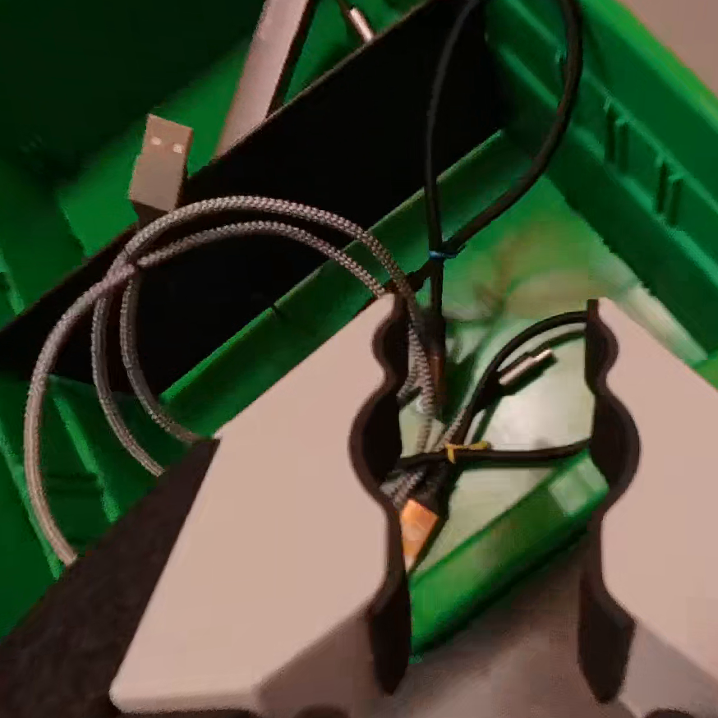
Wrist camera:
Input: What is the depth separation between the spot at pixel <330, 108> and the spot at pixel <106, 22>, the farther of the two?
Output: approximately 9.4 cm
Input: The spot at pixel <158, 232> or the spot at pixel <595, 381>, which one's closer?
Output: the spot at pixel <595, 381>
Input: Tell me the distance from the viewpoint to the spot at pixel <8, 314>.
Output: approximately 27.1 cm
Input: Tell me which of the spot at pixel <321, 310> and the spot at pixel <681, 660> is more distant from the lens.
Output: the spot at pixel <321, 310>
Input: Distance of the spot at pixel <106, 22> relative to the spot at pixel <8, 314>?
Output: approximately 13.6 cm
